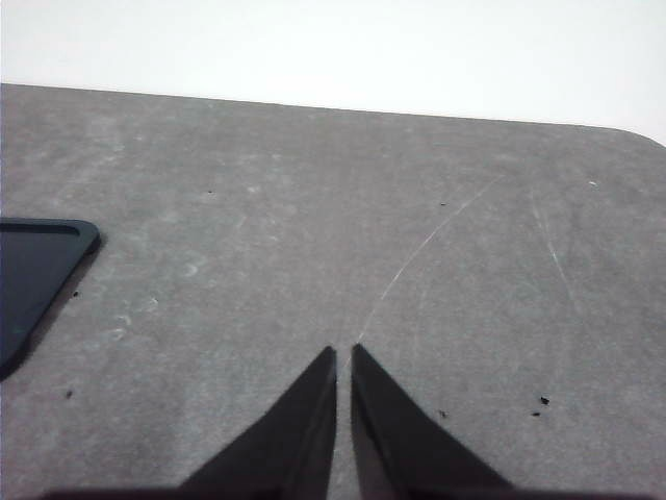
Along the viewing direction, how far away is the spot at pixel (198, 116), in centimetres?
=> 62.0 centimetres.
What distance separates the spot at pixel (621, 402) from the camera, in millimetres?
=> The depth is 275 millimetres.
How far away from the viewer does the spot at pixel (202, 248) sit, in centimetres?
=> The camera is 36.8 centimetres from the spot at pixel (202, 248).
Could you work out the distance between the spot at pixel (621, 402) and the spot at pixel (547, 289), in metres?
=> About 0.106 metres apart.
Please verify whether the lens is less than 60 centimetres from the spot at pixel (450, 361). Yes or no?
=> yes
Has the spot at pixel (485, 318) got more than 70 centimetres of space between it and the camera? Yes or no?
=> no
